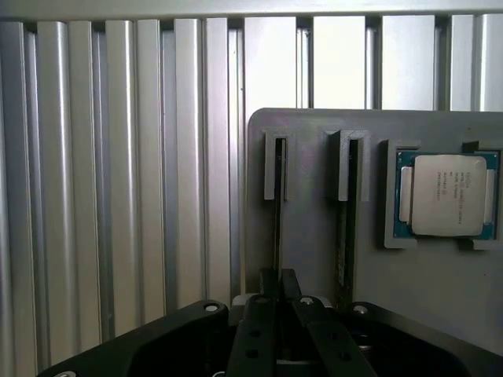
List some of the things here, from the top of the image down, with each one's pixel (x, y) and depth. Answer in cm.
1. silver computer processor: [449, 191], 15.8 cm
2. gray plastic tray: [453, 287], 17.4 cm

